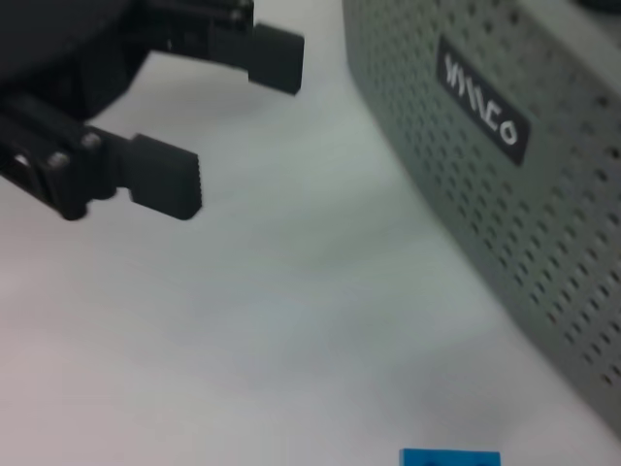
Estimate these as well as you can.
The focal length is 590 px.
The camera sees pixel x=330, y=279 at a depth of 29.8 centimetres.
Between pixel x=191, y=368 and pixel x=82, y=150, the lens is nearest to pixel x=82, y=150.
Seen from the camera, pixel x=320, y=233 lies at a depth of 31.3 centimetres.
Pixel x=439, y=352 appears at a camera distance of 27.4 centimetres.
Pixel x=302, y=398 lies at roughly 26.8 centimetres from the camera.
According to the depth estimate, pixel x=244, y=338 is 28.6 centimetres from the camera.
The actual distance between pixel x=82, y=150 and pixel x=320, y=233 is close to 17.9 centimetres.
